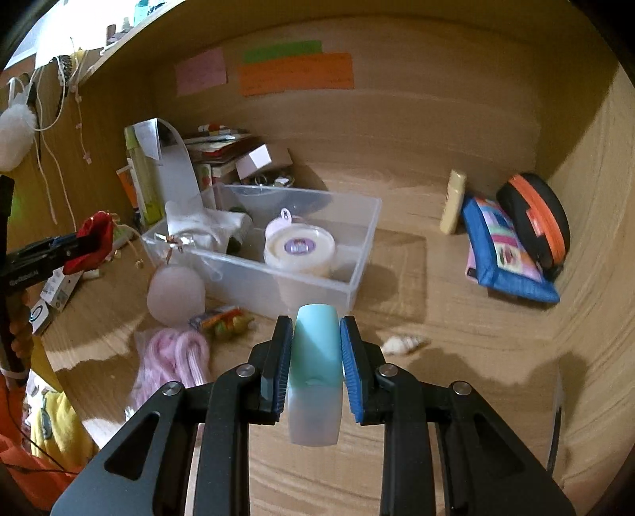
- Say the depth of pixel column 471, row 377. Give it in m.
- Estimated at 0.17 m.
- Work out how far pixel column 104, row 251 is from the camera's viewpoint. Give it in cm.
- That's 16 cm.
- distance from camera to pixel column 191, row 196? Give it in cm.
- About 38 cm from the camera.
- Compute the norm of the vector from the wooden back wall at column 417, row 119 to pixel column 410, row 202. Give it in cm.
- That's roughly 14 cm.
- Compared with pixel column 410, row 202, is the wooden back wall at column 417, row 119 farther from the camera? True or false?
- False
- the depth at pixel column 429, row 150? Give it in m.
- Close to 0.32 m.
